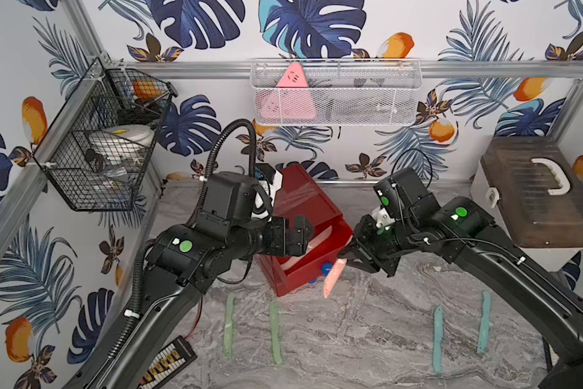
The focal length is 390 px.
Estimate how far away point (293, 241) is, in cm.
63.1
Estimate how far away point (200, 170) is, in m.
1.261
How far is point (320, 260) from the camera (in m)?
0.801
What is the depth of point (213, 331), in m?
0.927
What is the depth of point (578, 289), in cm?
103.4
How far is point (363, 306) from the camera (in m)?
0.975
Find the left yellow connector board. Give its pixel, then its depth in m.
(188, 355), 0.876 m
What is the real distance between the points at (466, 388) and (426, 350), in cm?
11.2
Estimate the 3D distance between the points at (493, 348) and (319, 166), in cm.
71.1
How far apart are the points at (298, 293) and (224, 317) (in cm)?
19.3
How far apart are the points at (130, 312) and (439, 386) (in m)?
0.685
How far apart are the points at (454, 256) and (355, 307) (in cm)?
48.5
